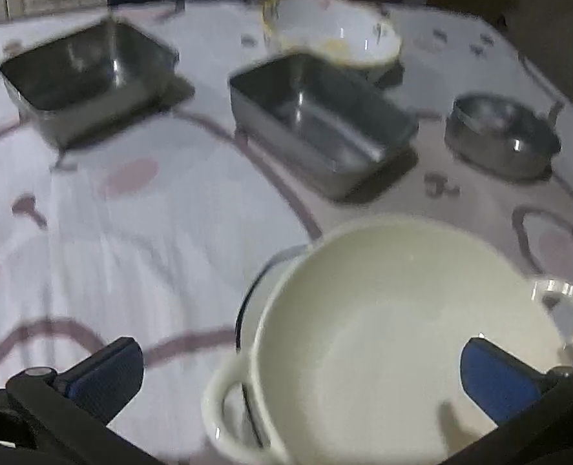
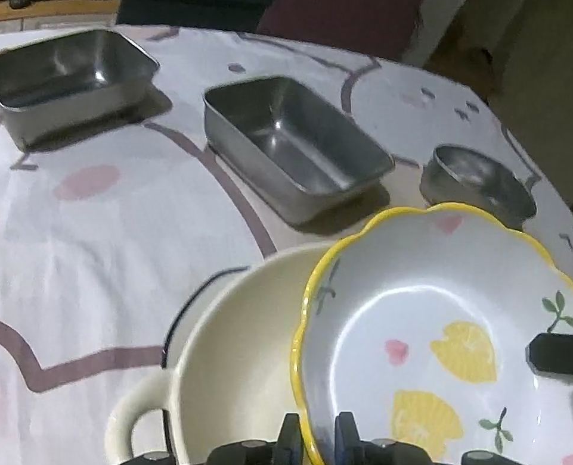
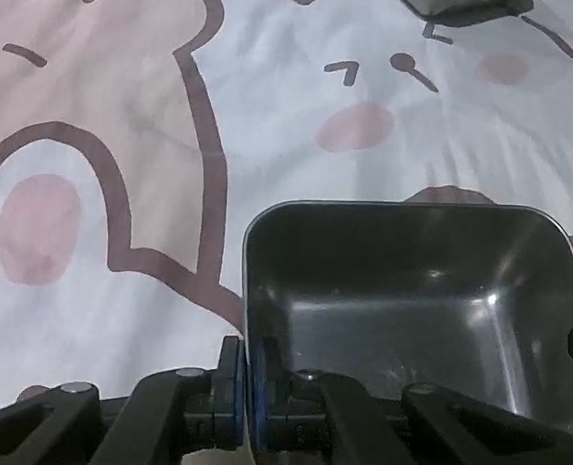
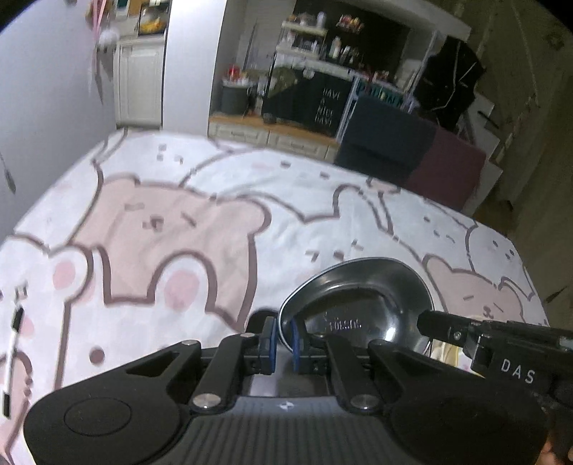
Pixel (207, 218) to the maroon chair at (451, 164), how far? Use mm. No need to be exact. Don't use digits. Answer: Two thousand eighty-five millimetres
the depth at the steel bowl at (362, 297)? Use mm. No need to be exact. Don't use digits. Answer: One hundred ninety-seven millimetres
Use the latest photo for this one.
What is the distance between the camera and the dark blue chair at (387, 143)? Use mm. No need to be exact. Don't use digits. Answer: One thousand ninety-two millimetres
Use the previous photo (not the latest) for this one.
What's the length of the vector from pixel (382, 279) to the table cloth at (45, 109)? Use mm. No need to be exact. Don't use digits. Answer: Two hundred one millimetres
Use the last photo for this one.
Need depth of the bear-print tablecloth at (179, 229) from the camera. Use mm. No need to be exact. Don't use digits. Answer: Three hundred seventy-nine millimetres
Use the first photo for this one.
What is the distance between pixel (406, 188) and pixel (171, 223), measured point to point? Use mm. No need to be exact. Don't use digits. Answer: One hundred ninety-five millimetres
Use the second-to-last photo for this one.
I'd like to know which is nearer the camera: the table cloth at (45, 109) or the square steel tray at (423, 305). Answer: The square steel tray
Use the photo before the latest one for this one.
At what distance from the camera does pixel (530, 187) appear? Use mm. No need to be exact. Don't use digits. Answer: Two hundred eighty-nine millimetres
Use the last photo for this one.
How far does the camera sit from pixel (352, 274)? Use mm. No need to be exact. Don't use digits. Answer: One hundred ninety-one millimetres
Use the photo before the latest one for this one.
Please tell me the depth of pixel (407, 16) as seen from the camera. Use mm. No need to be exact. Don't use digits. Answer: Three hundred fifty millimetres
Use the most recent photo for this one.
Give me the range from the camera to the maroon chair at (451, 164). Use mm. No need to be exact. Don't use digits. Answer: One thousand seven hundred thirty-five millimetres
